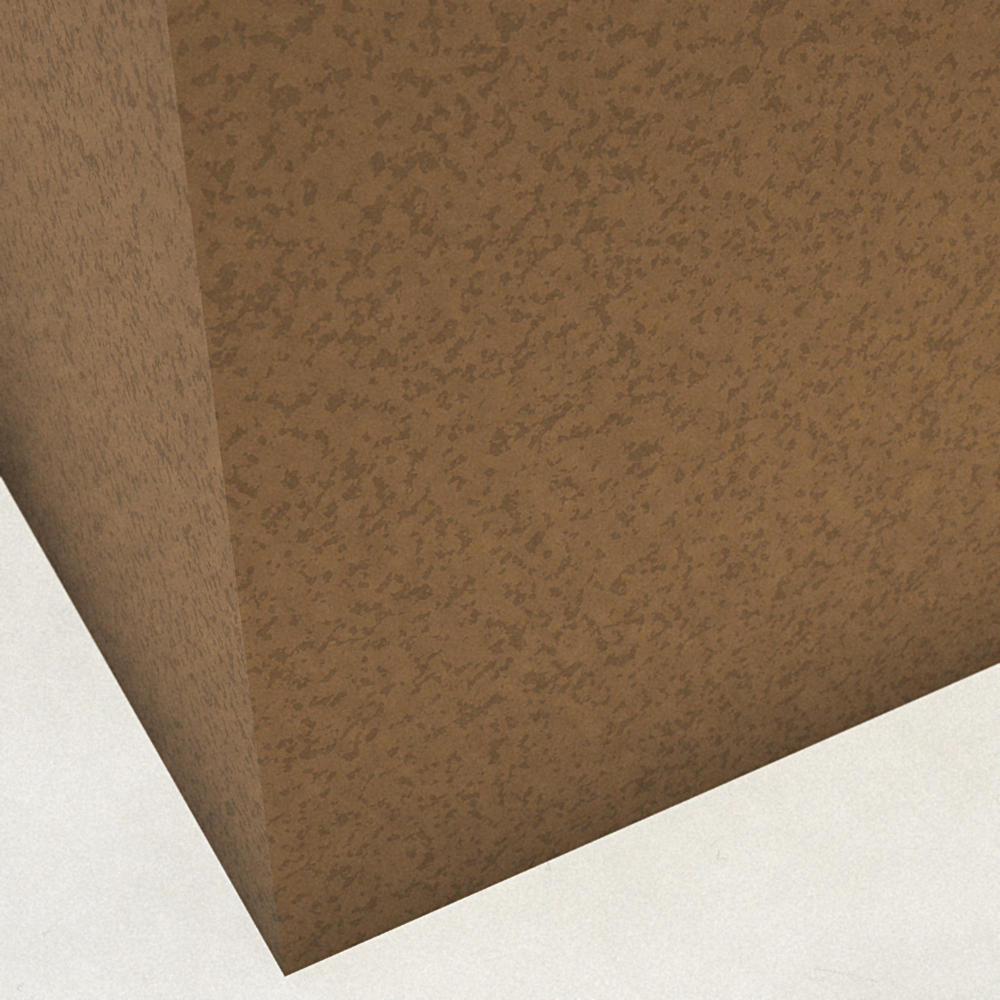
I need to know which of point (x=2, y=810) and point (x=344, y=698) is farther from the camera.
point (x=2, y=810)
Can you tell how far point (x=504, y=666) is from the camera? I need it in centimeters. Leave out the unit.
31.9
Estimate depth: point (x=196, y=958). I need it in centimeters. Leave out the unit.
33.9
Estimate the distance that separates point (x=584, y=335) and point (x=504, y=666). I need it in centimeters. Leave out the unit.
6.6
